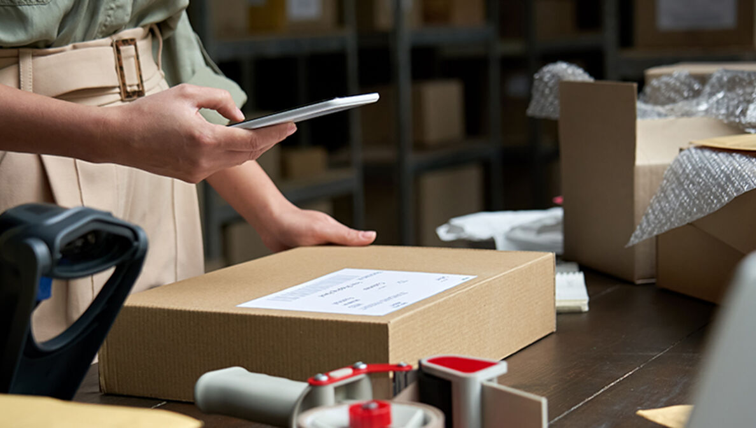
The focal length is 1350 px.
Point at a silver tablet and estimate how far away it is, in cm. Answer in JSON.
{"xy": [309, 110], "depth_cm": 125.1}
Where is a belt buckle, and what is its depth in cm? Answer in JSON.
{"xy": [123, 74], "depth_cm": 154.8}
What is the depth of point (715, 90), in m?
1.738
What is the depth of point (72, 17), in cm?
149.0
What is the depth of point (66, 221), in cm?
91.9
